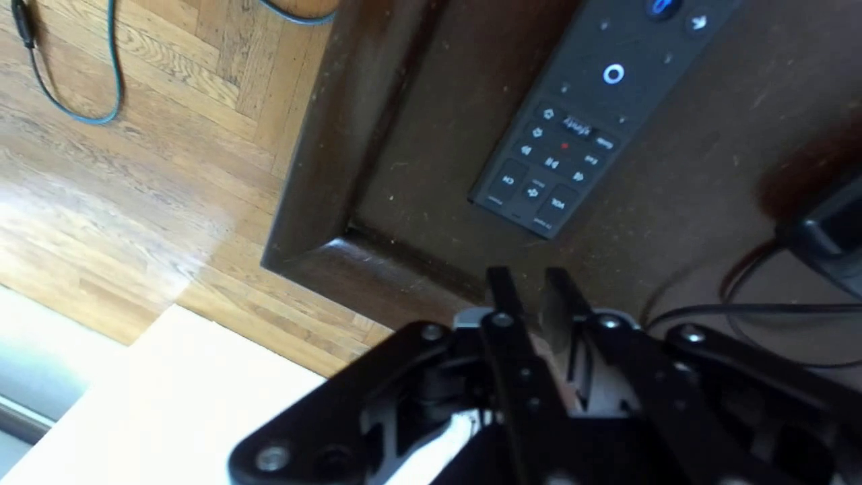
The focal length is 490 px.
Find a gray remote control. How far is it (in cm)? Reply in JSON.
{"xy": [587, 107], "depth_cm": 19.3}
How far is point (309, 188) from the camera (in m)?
0.235
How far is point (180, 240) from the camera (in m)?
1.290
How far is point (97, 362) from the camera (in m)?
1.682
